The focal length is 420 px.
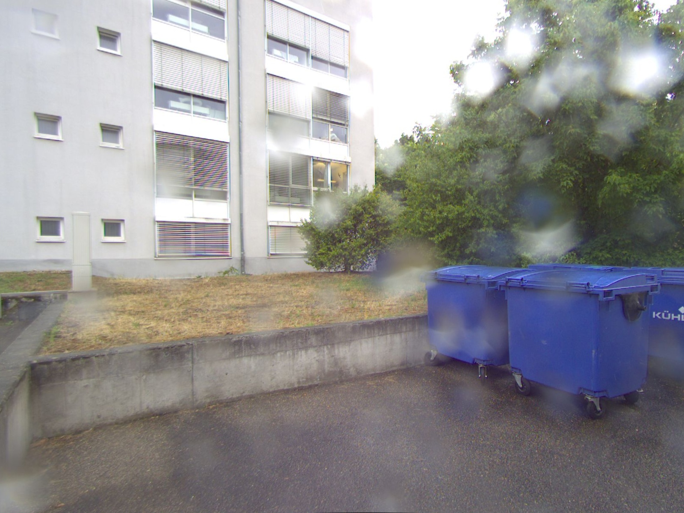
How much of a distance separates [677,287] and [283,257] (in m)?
15.4

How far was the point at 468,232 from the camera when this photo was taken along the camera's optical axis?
34.6ft

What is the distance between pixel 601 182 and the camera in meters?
8.08

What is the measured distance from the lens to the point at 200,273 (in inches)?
559

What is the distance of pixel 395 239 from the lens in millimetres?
12833

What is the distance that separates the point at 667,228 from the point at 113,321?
420 inches

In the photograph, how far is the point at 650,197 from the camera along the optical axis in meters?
7.56

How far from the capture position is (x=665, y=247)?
9.54m

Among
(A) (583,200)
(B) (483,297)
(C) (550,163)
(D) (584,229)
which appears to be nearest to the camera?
(B) (483,297)

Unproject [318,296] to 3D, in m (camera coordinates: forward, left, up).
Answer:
(8.20, 0.44, -0.75)

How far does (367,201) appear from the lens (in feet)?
47.5

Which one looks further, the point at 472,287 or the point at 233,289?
the point at 233,289

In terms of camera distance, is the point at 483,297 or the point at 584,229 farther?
the point at 584,229

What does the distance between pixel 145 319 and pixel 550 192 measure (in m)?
8.24

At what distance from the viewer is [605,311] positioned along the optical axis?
3702 mm

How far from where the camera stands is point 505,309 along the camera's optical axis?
4.57m

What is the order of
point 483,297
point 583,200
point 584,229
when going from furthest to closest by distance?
point 584,229, point 583,200, point 483,297

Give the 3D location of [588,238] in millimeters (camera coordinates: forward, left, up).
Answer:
(9041, -5485, 383)

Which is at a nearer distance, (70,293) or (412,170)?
(70,293)

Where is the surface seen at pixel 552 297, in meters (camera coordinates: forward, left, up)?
(3.99, -2.07, -0.39)

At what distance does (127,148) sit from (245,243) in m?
5.22

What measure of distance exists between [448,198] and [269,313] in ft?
20.1

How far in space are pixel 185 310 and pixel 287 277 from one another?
687 cm
